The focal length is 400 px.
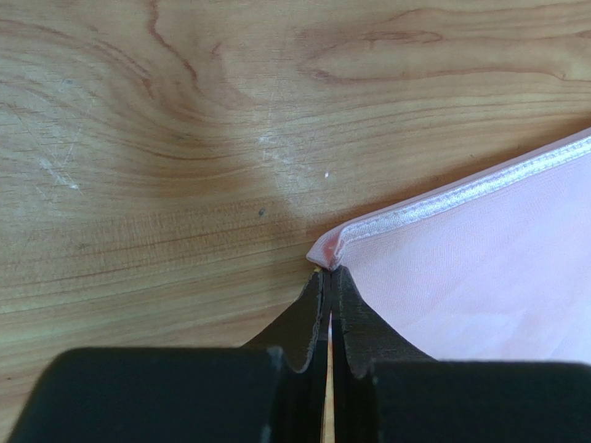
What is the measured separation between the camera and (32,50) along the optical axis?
102 millimetres

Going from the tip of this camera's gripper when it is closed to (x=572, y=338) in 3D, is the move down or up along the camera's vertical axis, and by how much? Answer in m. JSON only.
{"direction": "down", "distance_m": 0.050}

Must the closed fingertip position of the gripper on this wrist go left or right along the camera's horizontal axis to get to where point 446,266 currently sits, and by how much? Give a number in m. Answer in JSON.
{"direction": "right", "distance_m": 0.052}

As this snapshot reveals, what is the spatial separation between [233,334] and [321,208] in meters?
0.058

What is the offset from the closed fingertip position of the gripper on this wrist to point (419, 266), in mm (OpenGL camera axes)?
(39, 2, -16)

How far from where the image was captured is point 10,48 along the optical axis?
100 millimetres

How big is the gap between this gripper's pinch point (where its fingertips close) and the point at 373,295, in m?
0.027

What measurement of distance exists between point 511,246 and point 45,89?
18.3cm

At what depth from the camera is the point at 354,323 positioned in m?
0.091

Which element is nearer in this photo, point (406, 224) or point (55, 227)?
point (55, 227)

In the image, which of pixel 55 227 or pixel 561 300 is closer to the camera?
pixel 55 227

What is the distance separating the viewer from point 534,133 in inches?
6.19

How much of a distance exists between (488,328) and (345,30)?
0.523 ft

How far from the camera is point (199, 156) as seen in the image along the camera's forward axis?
0.403 feet

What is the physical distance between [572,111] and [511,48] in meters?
0.047

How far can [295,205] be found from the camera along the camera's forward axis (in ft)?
0.453

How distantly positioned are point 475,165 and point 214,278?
11.0 cm

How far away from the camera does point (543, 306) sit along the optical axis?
0.202 m

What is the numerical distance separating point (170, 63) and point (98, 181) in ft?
0.126

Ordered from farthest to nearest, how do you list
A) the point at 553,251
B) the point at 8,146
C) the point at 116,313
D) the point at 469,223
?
1. the point at 553,251
2. the point at 469,223
3. the point at 116,313
4. the point at 8,146

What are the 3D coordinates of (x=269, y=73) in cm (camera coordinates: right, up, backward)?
(-0.7, 4.4, -11.9)

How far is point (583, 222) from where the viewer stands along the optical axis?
18.6 centimetres

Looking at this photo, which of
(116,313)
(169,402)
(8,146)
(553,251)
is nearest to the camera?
(169,402)

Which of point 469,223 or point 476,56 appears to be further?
point 469,223

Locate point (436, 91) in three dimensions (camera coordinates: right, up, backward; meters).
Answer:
(0.050, 0.046, -0.137)

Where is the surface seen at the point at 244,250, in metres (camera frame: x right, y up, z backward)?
(-0.017, -0.010, -0.140)

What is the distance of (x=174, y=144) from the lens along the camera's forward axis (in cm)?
11.9
